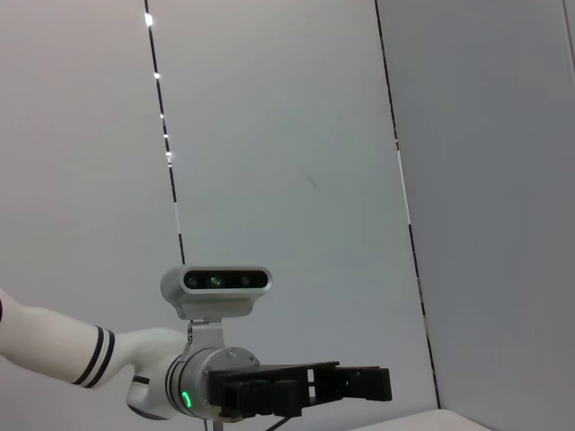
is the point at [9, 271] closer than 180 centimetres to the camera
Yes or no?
Yes.
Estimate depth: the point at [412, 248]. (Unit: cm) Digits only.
100.2
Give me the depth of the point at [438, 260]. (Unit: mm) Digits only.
925
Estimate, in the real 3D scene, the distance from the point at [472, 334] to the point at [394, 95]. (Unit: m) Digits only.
0.437
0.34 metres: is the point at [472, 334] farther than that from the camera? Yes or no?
Yes.
